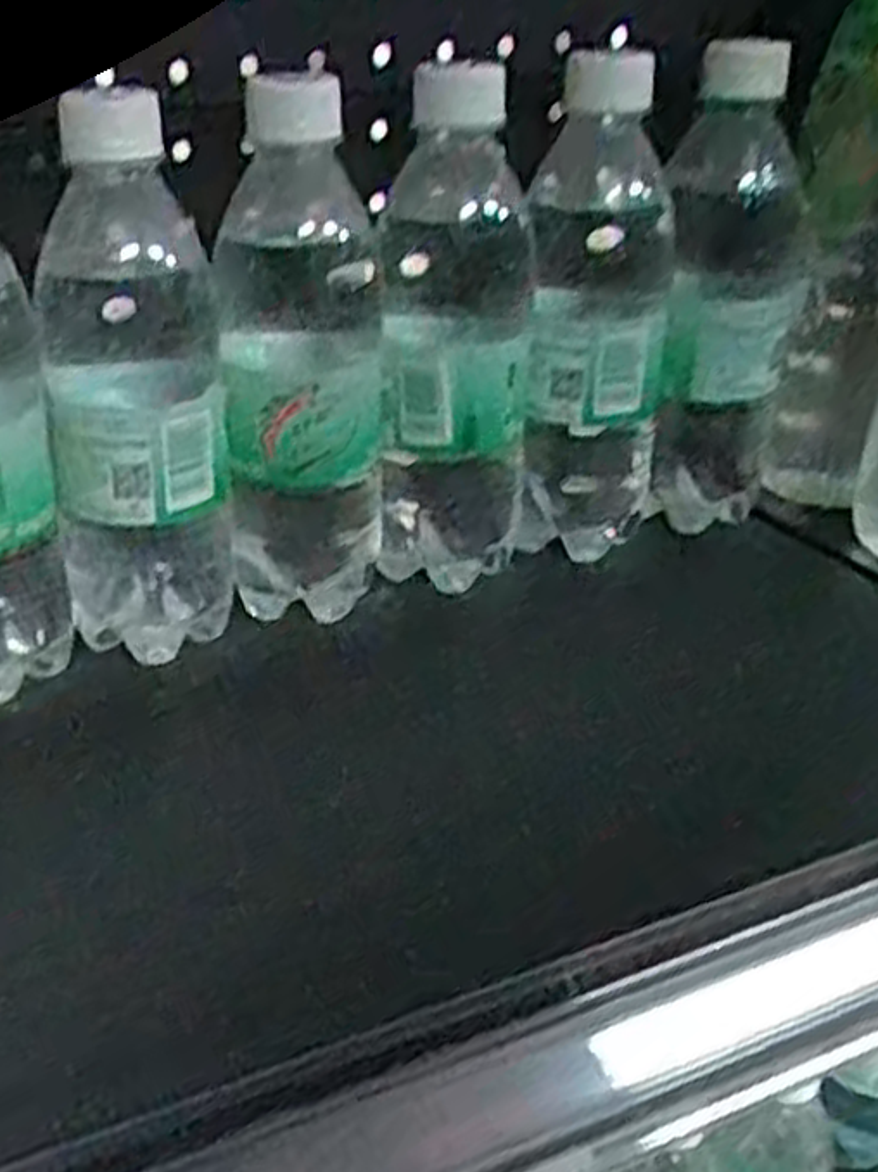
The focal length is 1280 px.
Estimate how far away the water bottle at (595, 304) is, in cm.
49.7
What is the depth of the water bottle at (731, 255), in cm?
51.6
